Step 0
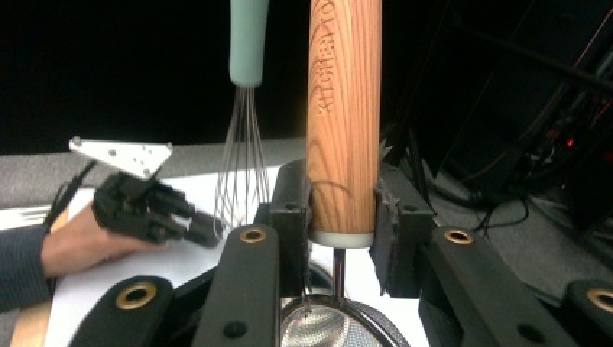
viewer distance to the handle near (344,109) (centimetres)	9
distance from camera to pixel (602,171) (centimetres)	144
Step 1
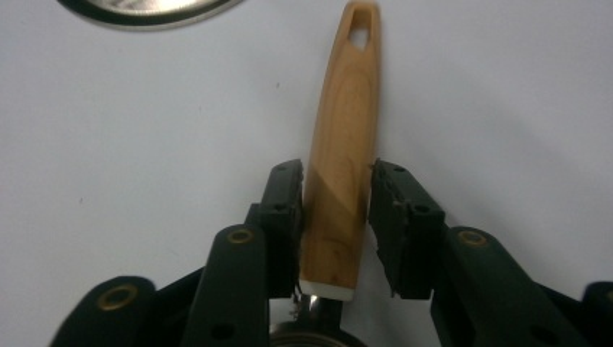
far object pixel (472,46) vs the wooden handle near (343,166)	pixel (472,46)
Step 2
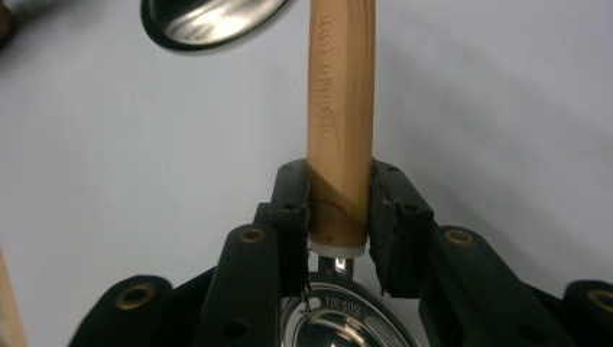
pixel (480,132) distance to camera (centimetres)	16
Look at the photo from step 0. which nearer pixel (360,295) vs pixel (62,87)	pixel (360,295)
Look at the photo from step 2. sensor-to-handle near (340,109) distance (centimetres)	9
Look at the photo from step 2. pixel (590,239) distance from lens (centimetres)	13
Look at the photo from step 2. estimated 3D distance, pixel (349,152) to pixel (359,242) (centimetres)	3
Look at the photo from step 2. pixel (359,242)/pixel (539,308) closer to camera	pixel (539,308)
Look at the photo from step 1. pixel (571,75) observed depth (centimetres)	13
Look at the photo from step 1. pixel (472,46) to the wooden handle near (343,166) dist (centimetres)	9
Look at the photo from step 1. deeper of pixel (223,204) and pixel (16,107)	pixel (16,107)
